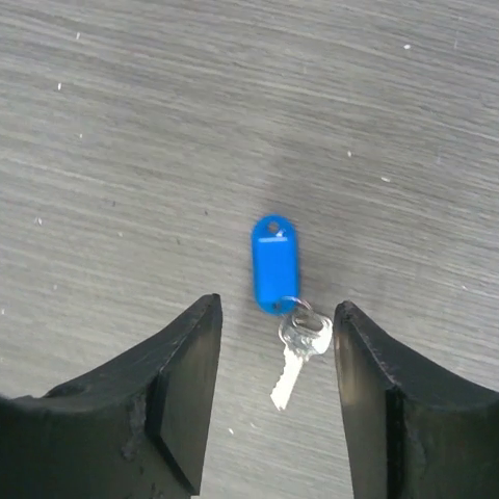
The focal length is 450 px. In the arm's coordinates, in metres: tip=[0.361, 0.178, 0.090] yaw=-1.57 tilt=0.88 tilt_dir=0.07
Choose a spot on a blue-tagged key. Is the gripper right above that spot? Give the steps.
Blue-tagged key: pixel (272, 236)
Where the gripper would land: (290, 292)
Offset right in the image ≈ -0.008 m
Offset up in the image ≈ 0.027 m
Image right, in the arm's axes = (cos(yaw), sin(yaw)) = (cos(-1.57), sin(-1.57)) = (0.001, -1.000)
Image up, in the arm's axes = (-sin(yaw), cos(yaw)) = (1.000, 0.001)
Move = offset right · image right + offset up · image up = -0.008 · (0.001, -1.000) + 0.027 · (1.000, 0.001) = (0.027, 0.008) m
Goal = tip + move = (0.361, 0.178) + (0.027, 0.008) = (0.388, 0.186) m
Distance to move = √(0.027² + 0.008²) = 0.028 m
Lined up (within 0.02 m)? 0.028 ≥ 0.02, so no
